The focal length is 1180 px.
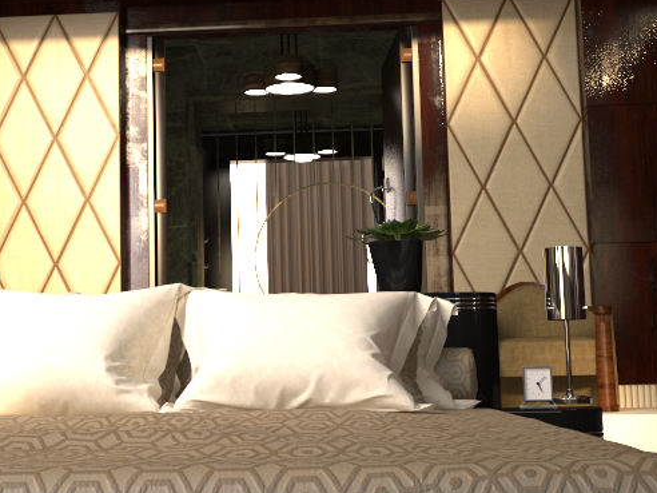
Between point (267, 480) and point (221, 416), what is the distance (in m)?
0.92

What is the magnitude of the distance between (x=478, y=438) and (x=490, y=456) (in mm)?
251

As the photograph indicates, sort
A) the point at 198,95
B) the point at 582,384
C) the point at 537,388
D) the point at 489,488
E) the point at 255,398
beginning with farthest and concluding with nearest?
the point at 198,95 → the point at 582,384 → the point at 537,388 → the point at 255,398 → the point at 489,488

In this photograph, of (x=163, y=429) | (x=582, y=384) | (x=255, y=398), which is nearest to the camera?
(x=163, y=429)

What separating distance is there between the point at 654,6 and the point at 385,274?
9.06 feet

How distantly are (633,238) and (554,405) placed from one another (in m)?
2.56

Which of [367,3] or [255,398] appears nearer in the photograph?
[255,398]

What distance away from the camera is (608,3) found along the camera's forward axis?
5.35 meters

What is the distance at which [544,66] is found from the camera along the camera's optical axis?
541cm

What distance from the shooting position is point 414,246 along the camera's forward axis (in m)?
3.15

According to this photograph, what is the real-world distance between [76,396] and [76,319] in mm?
159

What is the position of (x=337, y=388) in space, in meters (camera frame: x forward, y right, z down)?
(2.30, 0.02, 0.27)

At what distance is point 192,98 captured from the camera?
7.17m

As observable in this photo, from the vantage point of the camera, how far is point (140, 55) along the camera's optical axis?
5.57 m

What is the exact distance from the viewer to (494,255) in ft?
17.5

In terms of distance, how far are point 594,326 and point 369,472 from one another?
387cm

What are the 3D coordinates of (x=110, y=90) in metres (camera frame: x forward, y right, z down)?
(5.42, -1.01, -0.72)

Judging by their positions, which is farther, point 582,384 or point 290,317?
point 582,384

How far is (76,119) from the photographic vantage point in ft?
17.7

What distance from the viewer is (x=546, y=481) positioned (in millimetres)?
1169

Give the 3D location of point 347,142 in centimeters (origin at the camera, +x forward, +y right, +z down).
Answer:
(733, 12, -64)

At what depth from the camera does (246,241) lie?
7.28 m

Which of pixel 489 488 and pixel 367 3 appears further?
pixel 367 3
